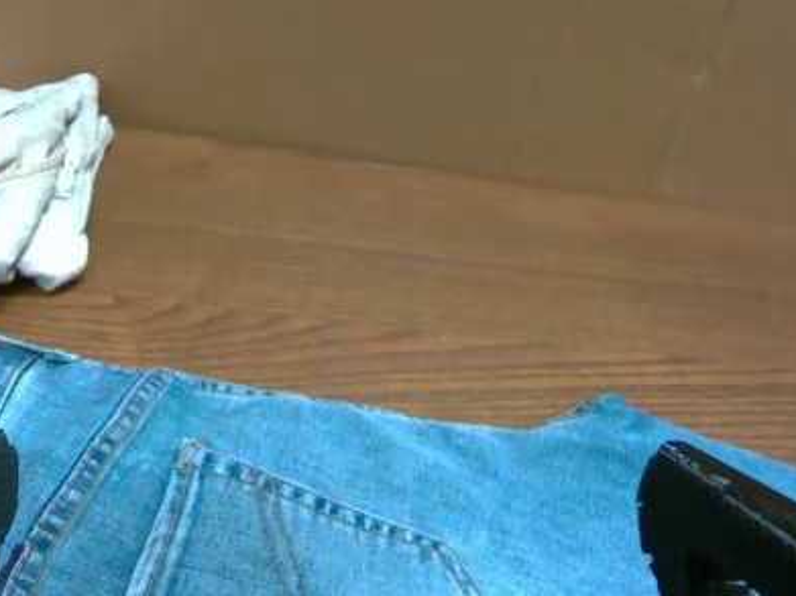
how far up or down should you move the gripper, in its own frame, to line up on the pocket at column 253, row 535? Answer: down 14.5 centimetres
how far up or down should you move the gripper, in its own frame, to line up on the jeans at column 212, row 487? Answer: down 14.2 centimetres
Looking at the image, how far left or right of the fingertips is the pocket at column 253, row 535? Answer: left 3.2 centimetres
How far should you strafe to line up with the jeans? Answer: left 5.1 centimetres
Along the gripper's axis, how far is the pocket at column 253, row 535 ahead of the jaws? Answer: ~10.6 centimetres
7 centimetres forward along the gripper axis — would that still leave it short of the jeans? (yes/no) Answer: yes
